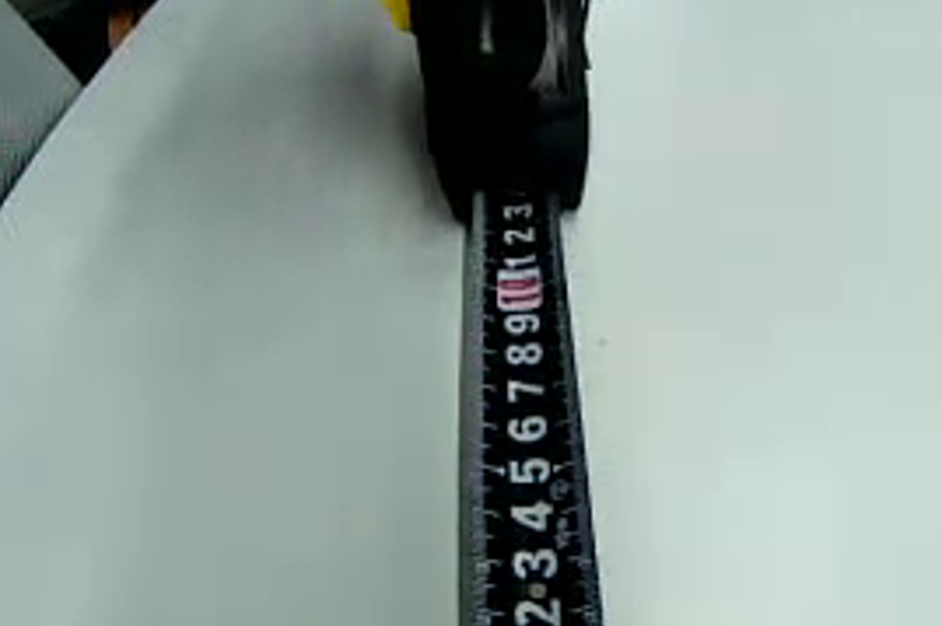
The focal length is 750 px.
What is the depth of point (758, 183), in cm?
21.7
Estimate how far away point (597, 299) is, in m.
0.191
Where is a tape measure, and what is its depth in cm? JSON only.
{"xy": [534, 550], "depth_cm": 13.1}
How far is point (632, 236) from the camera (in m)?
0.205
